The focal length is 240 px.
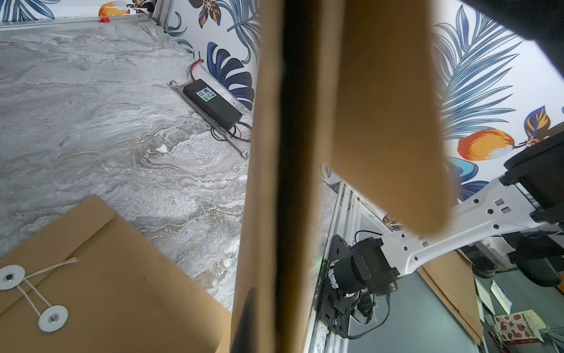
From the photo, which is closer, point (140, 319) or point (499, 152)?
point (140, 319)

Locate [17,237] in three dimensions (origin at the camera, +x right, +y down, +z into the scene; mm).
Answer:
(-311, 67, 259)

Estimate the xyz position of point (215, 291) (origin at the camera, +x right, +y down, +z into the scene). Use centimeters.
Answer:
(-10.6, 16.7, 36.8)

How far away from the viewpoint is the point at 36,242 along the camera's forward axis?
0.266 meters

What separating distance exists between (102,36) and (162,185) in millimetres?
375

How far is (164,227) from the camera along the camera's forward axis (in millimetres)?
370

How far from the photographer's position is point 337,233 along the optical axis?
62.2cm

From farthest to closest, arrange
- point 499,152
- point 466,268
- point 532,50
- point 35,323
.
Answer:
point 466,268 → point 499,152 → point 532,50 → point 35,323

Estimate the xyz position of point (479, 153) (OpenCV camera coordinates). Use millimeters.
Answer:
(462, -52, 591)

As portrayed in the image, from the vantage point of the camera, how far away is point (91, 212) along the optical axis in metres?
0.315

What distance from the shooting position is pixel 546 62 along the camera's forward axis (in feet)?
1.548

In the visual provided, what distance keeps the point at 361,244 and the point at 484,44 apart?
440 millimetres

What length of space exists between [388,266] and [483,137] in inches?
14.91

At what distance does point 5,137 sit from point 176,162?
230 mm

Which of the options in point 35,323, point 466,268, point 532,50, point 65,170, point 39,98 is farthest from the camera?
point 466,268

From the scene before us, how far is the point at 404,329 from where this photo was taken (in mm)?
583

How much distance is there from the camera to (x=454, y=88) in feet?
1.775

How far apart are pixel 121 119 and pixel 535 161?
0.641m

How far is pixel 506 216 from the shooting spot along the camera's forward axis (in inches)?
13.89

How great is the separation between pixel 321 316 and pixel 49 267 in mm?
422

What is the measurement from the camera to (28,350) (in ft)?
0.739

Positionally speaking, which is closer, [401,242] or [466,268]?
[401,242]
